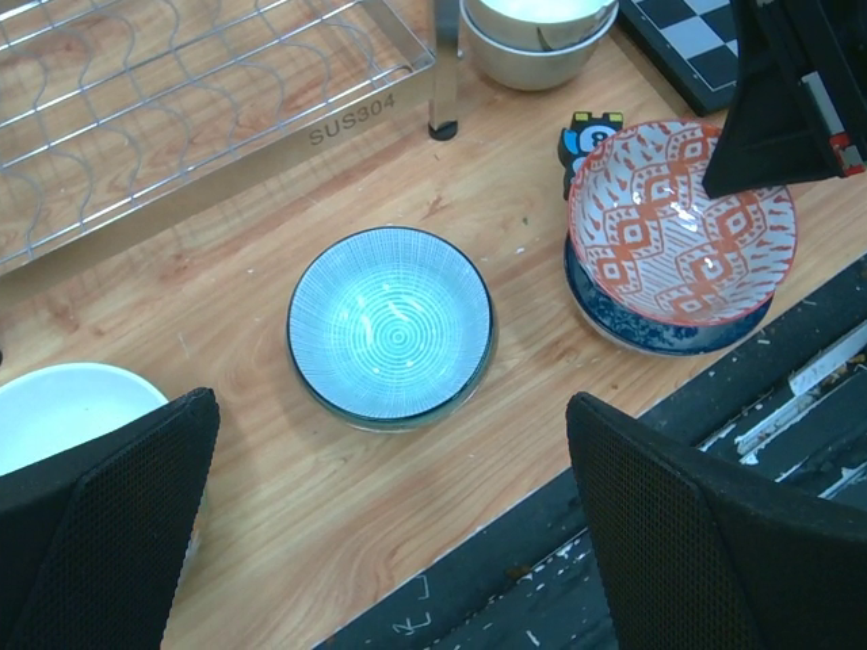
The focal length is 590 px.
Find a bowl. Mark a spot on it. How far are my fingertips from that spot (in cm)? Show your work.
Where the fingertips would meet: pixel (388, 404), depth ≈ 14.9 cm
Bowl: pixel (686, 253), depth ≈ 33.4 cm
Ahead = object depth − fingertip depth = 33.4 − 14.9 = 18.5 cm
Right of the fingertips ≈ 17.0 cm
Down from the fingertips ≈ -6.3 cm
Straight-line distance = √(ahead² + right² + down²) = √(18.5² + 17.0² + (-6.3)²) = 25.9 cm
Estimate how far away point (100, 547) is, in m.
0.092
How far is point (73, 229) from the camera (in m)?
0.456
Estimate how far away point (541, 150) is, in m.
0.449
